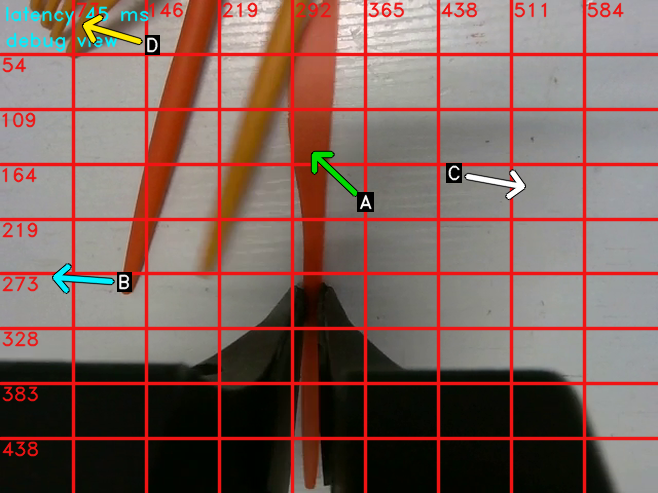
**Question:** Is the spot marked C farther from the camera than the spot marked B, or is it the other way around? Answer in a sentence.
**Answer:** The spot marked B is further away.

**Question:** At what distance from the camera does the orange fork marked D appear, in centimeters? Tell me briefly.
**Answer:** About 11.7 cm from the camera.

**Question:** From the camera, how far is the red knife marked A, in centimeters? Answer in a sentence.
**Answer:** I'd say 13.1 cm.

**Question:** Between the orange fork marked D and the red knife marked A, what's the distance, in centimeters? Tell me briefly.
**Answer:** Roughly 7.6 cm.

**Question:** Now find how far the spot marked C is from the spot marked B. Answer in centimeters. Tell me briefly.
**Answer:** About 17.2 cm, straight-line.

